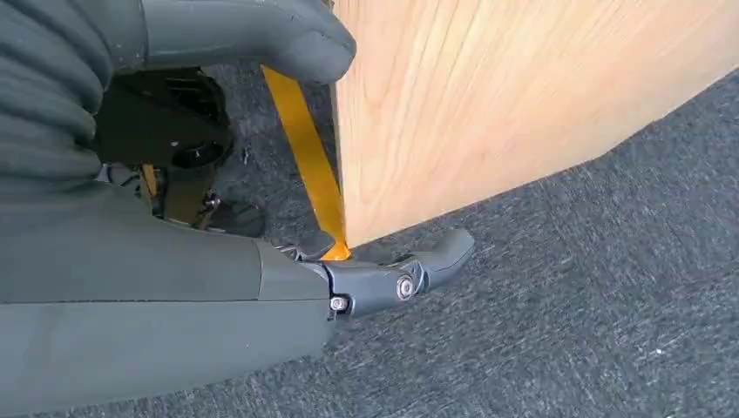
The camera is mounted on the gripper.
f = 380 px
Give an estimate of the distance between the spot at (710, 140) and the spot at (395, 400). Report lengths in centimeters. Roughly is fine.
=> approximately 82 cm
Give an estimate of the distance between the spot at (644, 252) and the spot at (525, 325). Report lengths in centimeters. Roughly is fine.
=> approximately 28 cm
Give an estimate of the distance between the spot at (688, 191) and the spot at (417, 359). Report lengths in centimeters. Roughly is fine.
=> approximately 63 cm
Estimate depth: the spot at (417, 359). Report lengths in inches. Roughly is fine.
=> approximately 22 in
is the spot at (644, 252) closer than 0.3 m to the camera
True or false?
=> false
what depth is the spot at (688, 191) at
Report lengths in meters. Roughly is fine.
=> approximately 0.73 m
